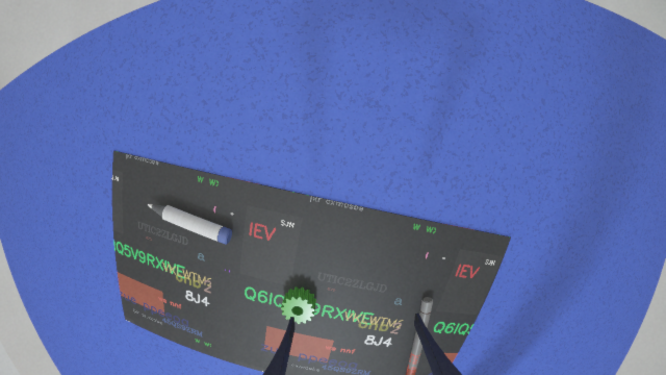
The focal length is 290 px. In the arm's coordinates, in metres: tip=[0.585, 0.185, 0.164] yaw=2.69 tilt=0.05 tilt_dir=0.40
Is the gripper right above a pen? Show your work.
Pen: pixel (416, 344)
Going straight down, the gripper lands at: (352, 265)
Gap right in the image ≈ 0.066 m
Gap up in the image ≈ -0.090 m
Image right, in the arm's axes = (cos(yaw), sin(yaw)) = (cos(2.69), sin(2.69)) = (-0.900, 0.436)
Image up, in the arm's axes = (-sin(yaw), cos(yaw)) = (-0.436, -0.900)
Move = gap right × image right + gap up × image up = 0.066 × (-0.900, 0.436) + (-0.090) × (-0.436, -0.900) = (-0.020, 0.110) m
Target = tip + move = (0.585, 0.185) + (-0.020, 0.110) = (0.565, 0.295) m
Distance to move = √((-0.020)² + 0.110²) = 0.112 m
Lined up (within 0.02 m)? 0.112 ≥ 0.02, so no
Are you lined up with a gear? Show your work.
Gear: pixel (299, 300)
Going straight down, the gripper lands at: (352, 265)
Gap right in the image ≈ -0.047 m
Gap up in the image ≈ -0.027 m
Image right, in the arm's axes = (cos(yaw), sin(yaw)) = (cos(2.69), sin(2.69)) = (-0.900, 0.436)
Image up, in the arm's axes = (-sin(yaw), cos(yaw)) = (-0.436, -0.900)
Move = gap right × image right + gap up × image up = -0.047 × (-0.900, 0.436) + (-0.027) × (-0.436, -0.900) = (0.054, 0.004) m
Target = tip + move = (0.585, 0.185) + (0.054, 0.004) = (0.639, 0.189) m
Distance to move = √(0.054² + 0.004²) = 0.054 m
Lined up (within 0.02 m)? 0.054 ≥ 0.02, so no
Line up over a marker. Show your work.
Marker: pixel (194, 223)
Going straight down, the gripper lands at: (352, 265)
Gap right in the image ≈ -0.139 m
Gap up in the image ≈ 0.041 m
Image right, in the arm's axes = (cos(yaw), sin(yaw)) = (cos(2.69), sin(2.69)) = (-0.900, 0.436)
Image up, in the arm's axes = (-sin(yaw), cos(yaw)) = (-0.436, -0.900)
Move = gap right × image right + gap up × image up = -0.139 × (-0.900, 0.436) + 0.041 × (-0.436, -0.900) = (0.107, -0.098) m
Target = tip + move = (0.585, 0.185) + (0.107, -0.098) = (0.692, 0.087) m
Distance to move = √(0.107² + (-0.098)²) = 0.145 m
Lined up to begin with (within 0.02 m)? 0.145 ≥ 0.02, so no
